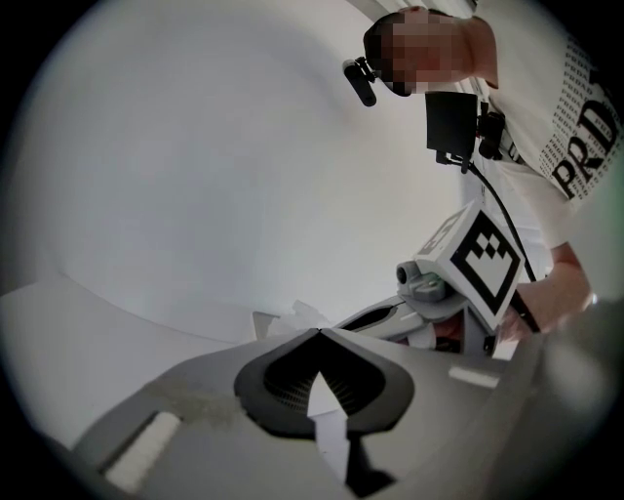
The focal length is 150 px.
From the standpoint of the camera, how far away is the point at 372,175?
32.6cm

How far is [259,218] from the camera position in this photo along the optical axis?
211 millimetres

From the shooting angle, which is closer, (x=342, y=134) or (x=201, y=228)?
(x=201, y=228)

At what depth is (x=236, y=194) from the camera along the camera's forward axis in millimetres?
190

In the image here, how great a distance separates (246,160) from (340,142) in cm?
20.3

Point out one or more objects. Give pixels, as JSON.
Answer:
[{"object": "tissue", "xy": [293, 317]}]

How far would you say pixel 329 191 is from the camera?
0.268m

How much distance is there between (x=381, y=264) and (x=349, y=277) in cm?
11.5

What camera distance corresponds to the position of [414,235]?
457 mm

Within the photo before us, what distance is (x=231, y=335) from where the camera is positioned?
197 millimetres

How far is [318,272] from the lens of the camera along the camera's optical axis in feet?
0.892

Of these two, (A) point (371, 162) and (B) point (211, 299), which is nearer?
(B) point (211, 299)

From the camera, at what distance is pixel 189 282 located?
0.167 m

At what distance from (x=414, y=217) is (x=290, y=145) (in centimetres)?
45.8

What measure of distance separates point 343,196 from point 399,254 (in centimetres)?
26.1

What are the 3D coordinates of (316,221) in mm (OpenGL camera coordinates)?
(3, 54, -260)

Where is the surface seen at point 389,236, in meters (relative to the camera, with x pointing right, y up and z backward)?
(0.203, 0.039, -0.374)

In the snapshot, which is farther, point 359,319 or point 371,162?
point 371,162
